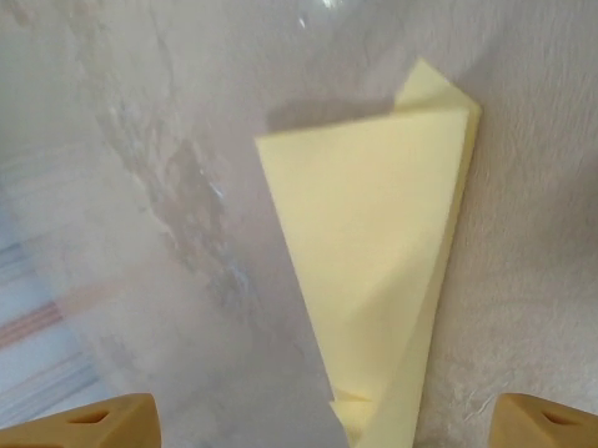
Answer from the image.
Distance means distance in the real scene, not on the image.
- Tell me the distance between the spot at (317, 91) and the spot at (376, 145). A rough figure will do.
- Approximately 3 cm
- Which one is closer to the lens, the spot at (75, 9) or the spot at (376, 145), in this image?
- The spot at (376, 145)
- Find the distance between the spot at (407, 112) and the camera. A rough figure will do.
- Approximately 12 cm
- Does the spot at (117, 65) or the spot at (423, 30) sit farther from the camera?
- The spot at (117, 65)
